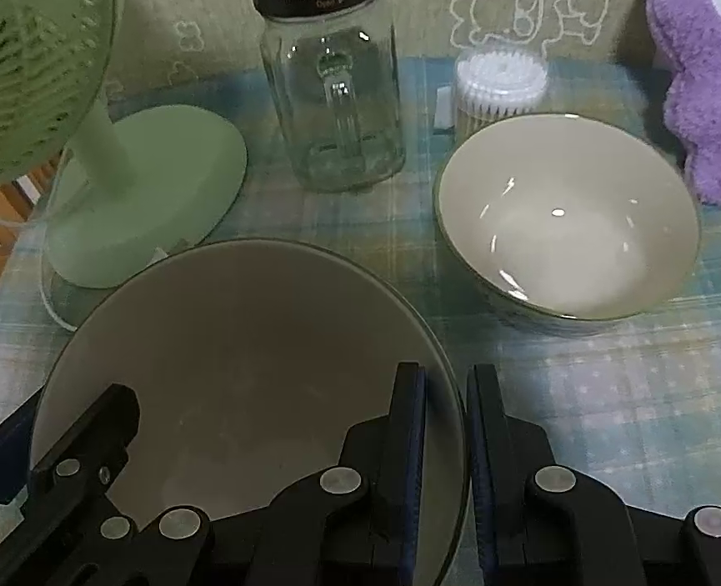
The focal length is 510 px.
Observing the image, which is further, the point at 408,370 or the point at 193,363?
the point at 193,363

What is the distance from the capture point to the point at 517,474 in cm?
8.2

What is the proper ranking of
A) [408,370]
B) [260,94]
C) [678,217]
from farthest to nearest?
[260,94], [678,217], [408,370]

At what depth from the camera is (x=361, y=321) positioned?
0.145 m

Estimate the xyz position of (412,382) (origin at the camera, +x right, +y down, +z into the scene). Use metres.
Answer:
(0.011, 0.020, 0.111)

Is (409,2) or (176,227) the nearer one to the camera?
(176,227)

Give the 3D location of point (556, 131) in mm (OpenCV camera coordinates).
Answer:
(102, -85, 247)

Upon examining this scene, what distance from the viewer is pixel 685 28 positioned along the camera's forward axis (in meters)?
0.245

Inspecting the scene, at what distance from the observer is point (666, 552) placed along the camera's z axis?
62mm

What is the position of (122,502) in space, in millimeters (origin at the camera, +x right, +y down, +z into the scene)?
(-80, 69, 146)

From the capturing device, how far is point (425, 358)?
12.6cm

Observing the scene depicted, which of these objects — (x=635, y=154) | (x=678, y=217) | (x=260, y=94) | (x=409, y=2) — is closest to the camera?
(x=678, y=217)

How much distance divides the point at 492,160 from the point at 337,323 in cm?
14.3

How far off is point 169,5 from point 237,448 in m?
0.354

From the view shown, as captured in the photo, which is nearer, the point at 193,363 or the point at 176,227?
the point at 193,363

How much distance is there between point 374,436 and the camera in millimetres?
101

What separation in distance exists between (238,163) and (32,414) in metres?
0.256

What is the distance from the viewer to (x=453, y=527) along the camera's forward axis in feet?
0.350

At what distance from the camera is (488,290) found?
7.95 inches

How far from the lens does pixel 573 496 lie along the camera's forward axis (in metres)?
0.072

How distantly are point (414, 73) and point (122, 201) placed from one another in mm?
241

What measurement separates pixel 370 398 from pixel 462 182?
12.9 cm

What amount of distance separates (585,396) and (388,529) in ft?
0.630
